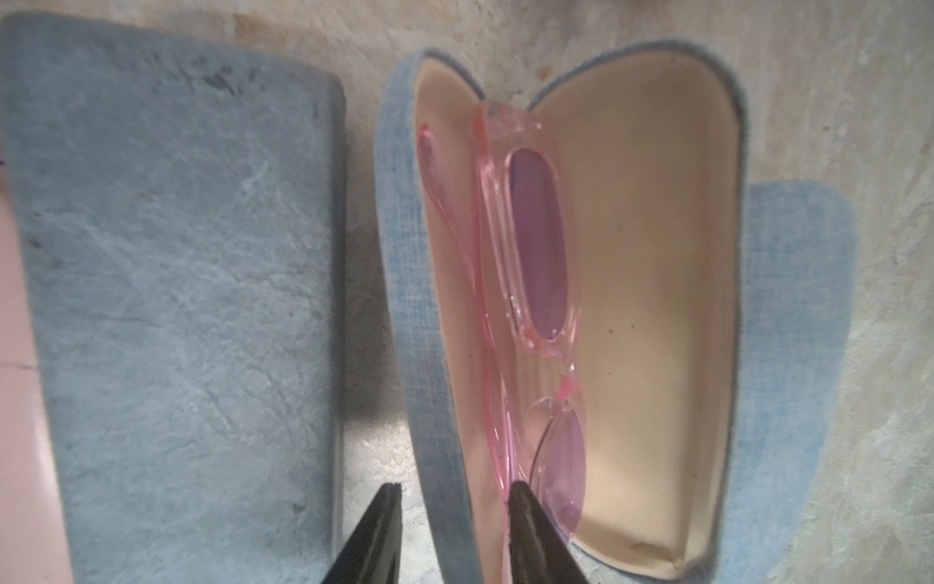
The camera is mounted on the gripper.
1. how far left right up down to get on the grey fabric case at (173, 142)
left by 6.6 centimeters, up by 8.5 centimeters
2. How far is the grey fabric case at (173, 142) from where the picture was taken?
7.5 centimeters
